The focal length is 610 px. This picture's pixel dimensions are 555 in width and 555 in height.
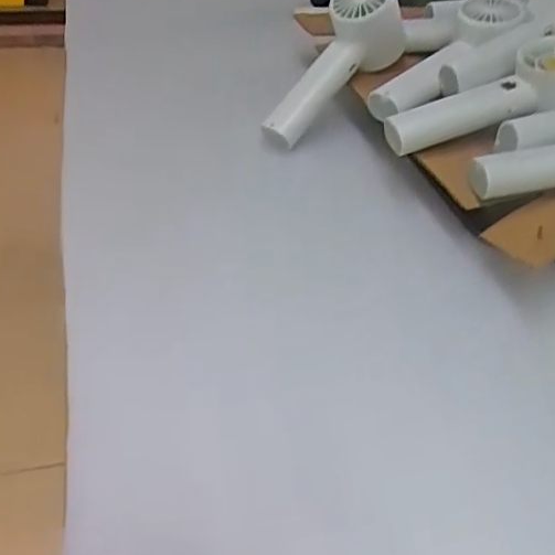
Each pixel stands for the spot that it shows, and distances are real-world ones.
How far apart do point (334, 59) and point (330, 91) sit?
0.088 ft

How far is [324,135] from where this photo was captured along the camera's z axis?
53.4cm

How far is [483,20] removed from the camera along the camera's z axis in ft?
1.68

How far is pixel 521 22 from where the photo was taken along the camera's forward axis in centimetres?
50.8

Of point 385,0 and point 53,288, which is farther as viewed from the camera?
point 53,288

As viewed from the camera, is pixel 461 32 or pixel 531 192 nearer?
pixel 531 192

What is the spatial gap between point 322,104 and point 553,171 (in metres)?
0.21

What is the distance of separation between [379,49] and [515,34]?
113mm

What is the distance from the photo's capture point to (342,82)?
537mm

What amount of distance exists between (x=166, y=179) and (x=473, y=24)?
1.03 metres

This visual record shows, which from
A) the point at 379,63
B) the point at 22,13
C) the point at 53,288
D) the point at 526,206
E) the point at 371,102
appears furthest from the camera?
the point at 53,288

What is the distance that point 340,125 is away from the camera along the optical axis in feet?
1.77

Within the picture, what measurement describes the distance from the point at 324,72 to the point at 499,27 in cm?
14.8

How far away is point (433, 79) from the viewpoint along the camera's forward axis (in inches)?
19.72

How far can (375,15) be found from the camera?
20.49 inches

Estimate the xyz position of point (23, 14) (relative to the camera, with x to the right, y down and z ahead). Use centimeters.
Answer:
(-68.9, -71.3, 166.7)

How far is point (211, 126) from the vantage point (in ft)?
4.05

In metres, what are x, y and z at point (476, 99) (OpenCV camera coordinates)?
(0.149, -0.134, 0.460)

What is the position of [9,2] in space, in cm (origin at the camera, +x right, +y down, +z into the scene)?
(-70.2, -72.0, 161.0)

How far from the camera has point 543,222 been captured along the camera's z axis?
0.40 meters

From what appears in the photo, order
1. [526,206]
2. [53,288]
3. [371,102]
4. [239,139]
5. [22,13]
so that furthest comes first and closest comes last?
[53,288]
[22,13]
[239,139]
[371,102]
[526,206]

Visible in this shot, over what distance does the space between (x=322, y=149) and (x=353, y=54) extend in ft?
0.28

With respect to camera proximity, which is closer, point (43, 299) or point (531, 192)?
point (531, 192)
